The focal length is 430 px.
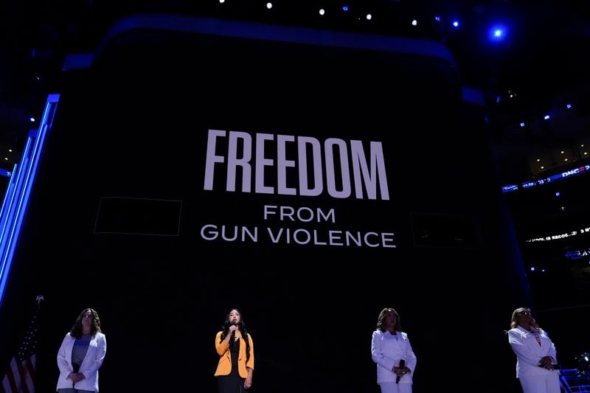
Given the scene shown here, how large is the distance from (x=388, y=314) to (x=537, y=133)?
10.1m

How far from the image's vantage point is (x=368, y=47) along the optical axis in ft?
23.4

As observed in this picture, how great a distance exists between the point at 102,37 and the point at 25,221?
10.8ft

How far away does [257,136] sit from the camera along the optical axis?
6.05 m

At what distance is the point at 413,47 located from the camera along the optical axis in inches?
287

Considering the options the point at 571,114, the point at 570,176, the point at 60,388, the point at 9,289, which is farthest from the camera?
the point at 570,176

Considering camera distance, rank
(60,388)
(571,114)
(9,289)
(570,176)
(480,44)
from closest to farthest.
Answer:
(60,388)
(9,289)
(480,44)
(571,114)
(570,176)

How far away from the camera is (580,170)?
43.1 feet

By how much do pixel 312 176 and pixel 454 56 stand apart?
3.86m

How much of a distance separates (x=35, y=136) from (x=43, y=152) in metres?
1.02

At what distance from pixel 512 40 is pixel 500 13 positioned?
0.75m

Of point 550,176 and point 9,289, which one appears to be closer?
point 9,289

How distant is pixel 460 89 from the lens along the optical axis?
23.9 feet

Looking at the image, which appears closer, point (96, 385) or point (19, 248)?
point (96, 385)

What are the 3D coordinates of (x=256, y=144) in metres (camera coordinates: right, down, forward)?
(-0.55, -0.74, 5.99)

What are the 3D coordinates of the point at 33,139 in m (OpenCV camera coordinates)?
(-4.48, -0.97, 7.29)

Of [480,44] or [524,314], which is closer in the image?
[524,314]

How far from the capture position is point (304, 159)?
5992 mm

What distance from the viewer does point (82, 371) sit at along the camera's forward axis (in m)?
3.95

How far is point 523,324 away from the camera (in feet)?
13.9

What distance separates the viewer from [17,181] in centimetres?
655

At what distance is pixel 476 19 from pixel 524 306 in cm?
452

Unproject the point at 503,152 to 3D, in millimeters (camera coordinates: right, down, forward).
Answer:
(6367, -1330, 13000)
